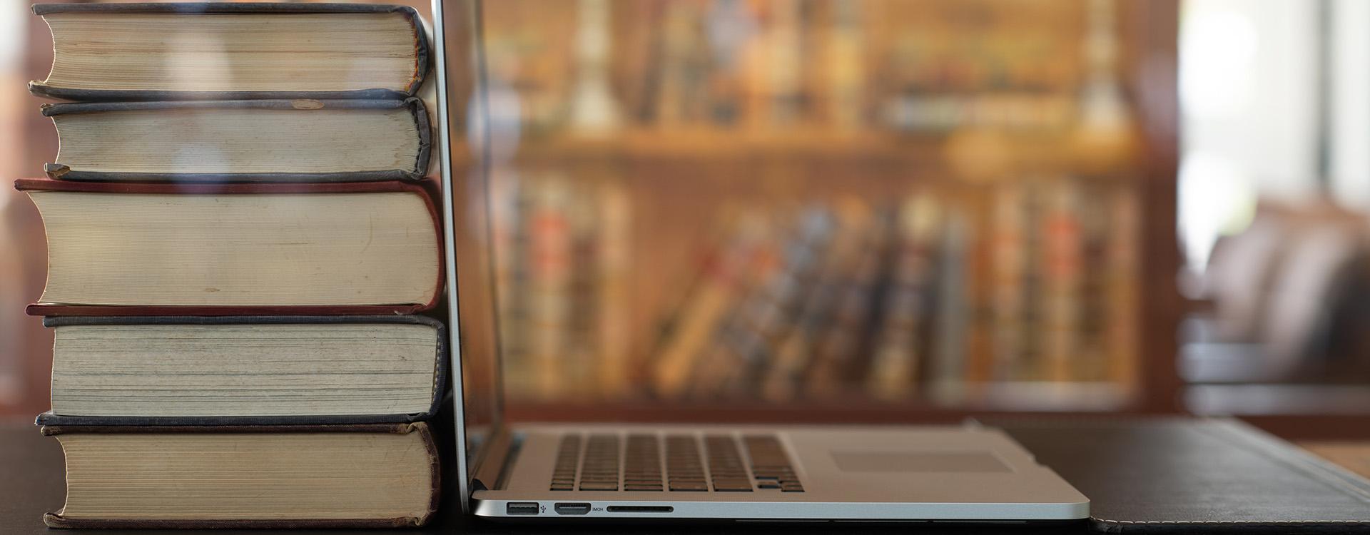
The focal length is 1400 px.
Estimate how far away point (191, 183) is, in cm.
51.2
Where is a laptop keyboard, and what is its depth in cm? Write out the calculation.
Pixel: (674, 464)
Edges: (556, 461), (792, 467)
Span in the image = sqrt((792 - 556)^2 + (467 - 461)^2) = 236 px
Actual span: about 9.7 cm
Distance = focal length * actual span / span in the image = 1400 * 9.7 / 236 = 57.5 cm
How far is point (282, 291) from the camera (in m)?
0.517
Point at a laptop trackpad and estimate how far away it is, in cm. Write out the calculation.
Pixel: (918, 461)
Edges: (833, 460), (1011, 468)
Span in the image = sqrt((1011 - 833)^2 + (468 - 460)^2) = 178 px
Actual span: about 7.5 cm
Distance = focal length * actual span / span in the image = 1400 * 7.5 / 178 = 59.0 cm
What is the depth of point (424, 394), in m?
0.512
